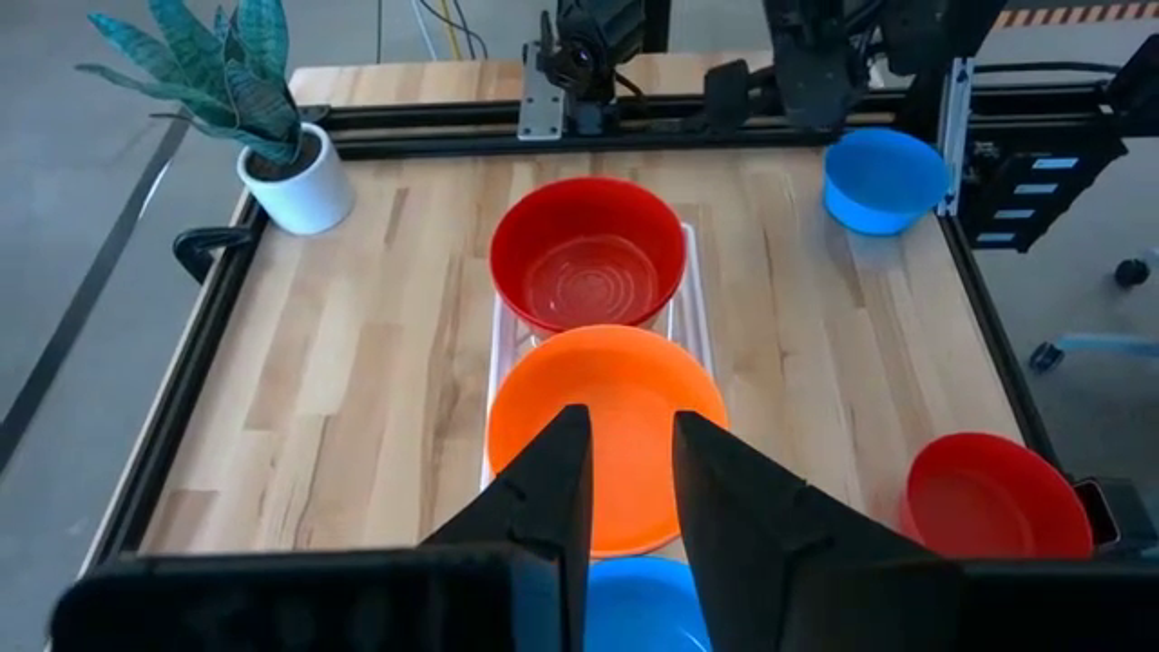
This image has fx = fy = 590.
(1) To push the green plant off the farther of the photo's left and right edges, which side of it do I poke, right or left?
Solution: Left
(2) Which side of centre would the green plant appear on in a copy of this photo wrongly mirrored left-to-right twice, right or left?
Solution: Left
